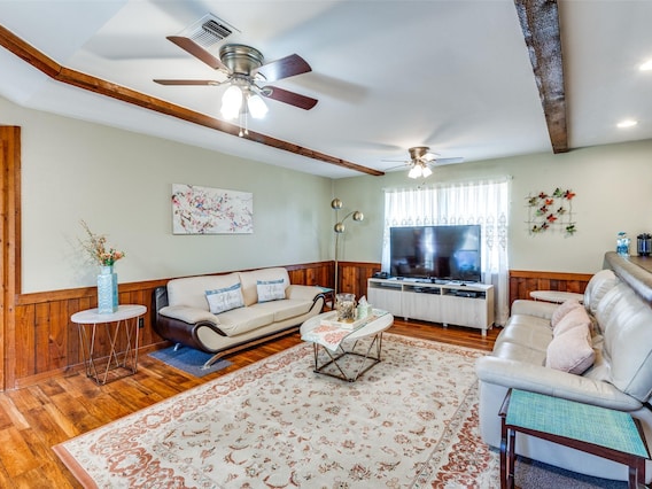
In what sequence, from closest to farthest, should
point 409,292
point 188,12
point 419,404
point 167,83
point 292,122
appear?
1. point 188,12
2. point 167,83
3. point 419,404
4. point 292,122
5. point 409,292

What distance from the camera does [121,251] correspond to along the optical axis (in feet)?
11.9

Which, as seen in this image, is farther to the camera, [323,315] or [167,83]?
[323,315]

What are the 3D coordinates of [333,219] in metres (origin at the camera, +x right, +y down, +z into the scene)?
(0.15, -0.49, 6.67)

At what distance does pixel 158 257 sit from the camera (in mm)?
3974

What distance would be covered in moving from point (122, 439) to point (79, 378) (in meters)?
1.36

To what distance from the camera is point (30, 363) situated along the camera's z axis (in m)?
3.08

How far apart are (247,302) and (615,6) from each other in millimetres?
4268

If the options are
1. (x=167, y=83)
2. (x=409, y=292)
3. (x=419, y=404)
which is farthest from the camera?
(x=409, y=292)

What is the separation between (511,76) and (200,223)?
3.69 meters

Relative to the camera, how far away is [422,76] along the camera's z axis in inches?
95.0

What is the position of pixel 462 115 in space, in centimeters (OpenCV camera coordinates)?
(130, -124, 318)

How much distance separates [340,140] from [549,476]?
11.6ft

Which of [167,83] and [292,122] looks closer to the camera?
[167,83]

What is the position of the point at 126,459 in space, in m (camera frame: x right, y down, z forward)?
(-1.20, 1.29, 2.03)

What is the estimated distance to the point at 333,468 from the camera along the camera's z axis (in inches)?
76.6

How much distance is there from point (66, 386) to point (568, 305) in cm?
465

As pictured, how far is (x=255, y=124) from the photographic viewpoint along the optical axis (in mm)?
3518

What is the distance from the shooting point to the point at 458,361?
139 inches

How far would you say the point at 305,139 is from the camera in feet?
13.3

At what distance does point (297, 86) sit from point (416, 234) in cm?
339

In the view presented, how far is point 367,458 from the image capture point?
79.9 inches

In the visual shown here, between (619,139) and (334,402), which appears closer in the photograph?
(334,402)
